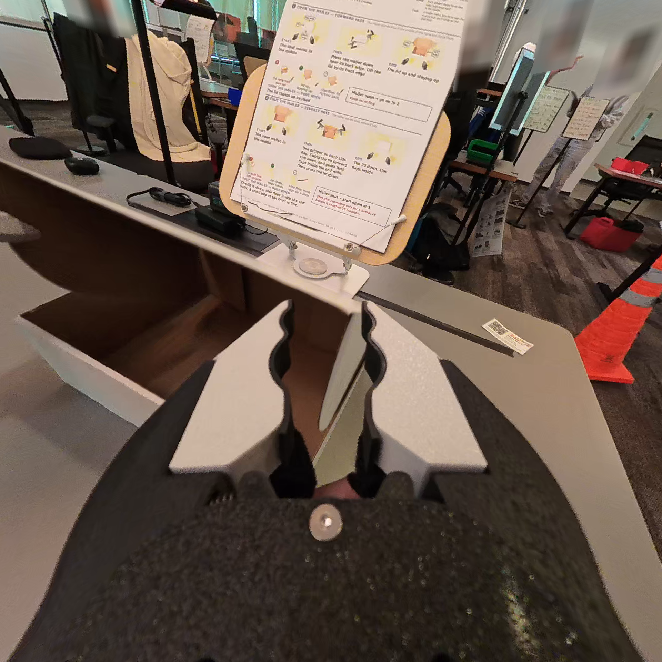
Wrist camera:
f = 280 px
straight-line distance the white stand at pixel (340, 143) to the orange cone at pixel (623, 322):
1.707 m
camera range to the lid at pixel (107, 232):
0.285 m
the surface at (355, 389) vs the sticker at pixel (507, 334) nearer:
the surface at (355, 389)
depth to the surface at (164, 146):
0.955 m
nearer of the white stand at pixel (340, 143) and the orange cone at pixel (623, 322):
the white stand
